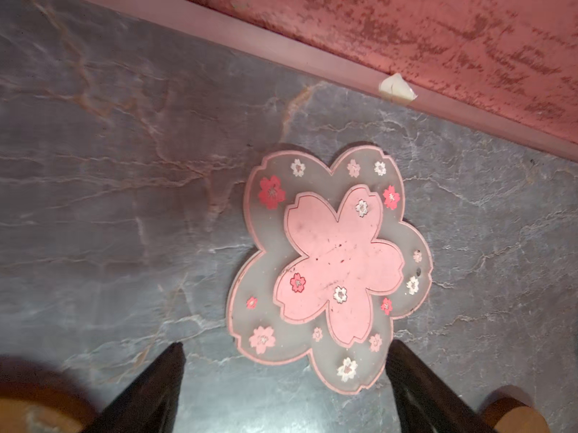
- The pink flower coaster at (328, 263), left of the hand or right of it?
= right
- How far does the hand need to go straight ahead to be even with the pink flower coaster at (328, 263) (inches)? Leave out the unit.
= 3
